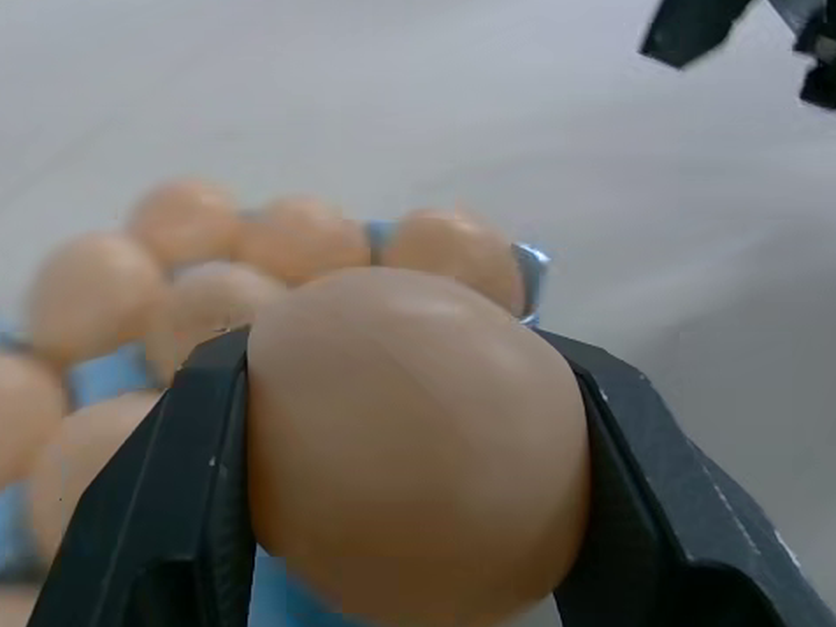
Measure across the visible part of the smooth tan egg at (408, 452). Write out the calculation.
Actual size: about 3.6 cm
Endpoints: (248, 452), (587, 452)
Size in the image = 587 - 248 = 339 px
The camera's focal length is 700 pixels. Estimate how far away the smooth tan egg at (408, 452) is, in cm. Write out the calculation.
Depth = focal length * actual size / size in the image = 700 * 3.6 / 339 = 7.4 cm
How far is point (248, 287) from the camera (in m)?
0.19
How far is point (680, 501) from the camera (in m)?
0.06
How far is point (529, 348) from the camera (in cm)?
7.8
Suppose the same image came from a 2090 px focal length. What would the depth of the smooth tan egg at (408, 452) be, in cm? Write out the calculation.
Depth = focal length * actual size / size in the image = 2090 * 3.6 / 339 = 22.2 cm
